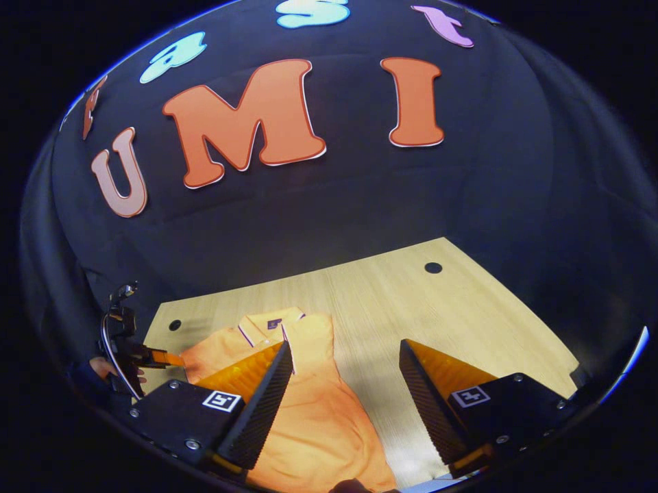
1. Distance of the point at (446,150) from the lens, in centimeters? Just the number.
48.2
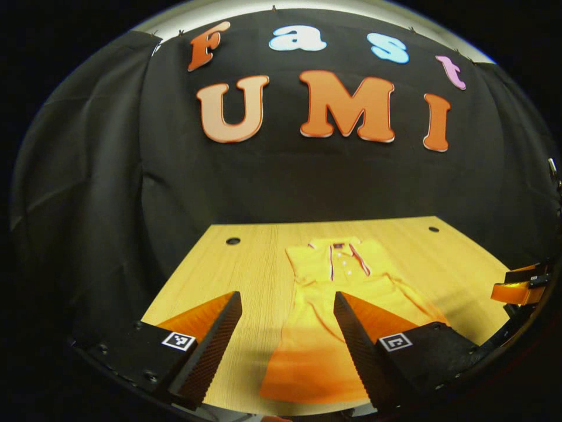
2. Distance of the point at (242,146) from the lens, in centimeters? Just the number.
69.4
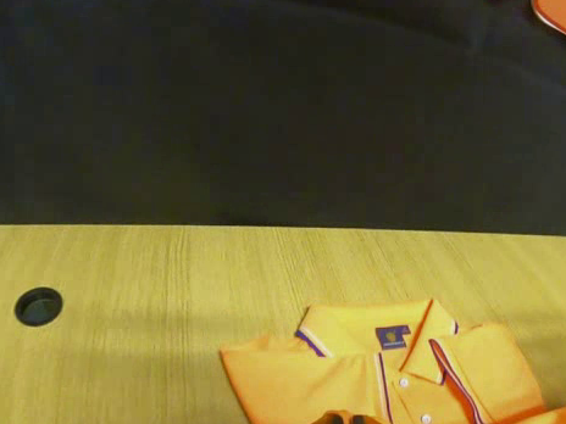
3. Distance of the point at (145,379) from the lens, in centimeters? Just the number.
30.1
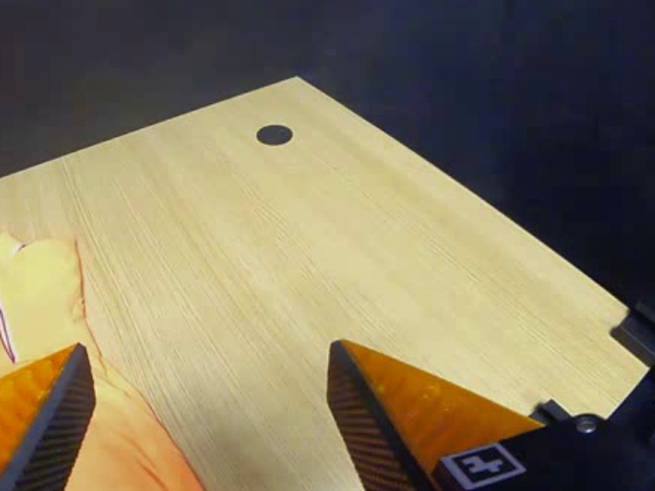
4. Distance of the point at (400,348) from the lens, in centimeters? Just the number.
42.7
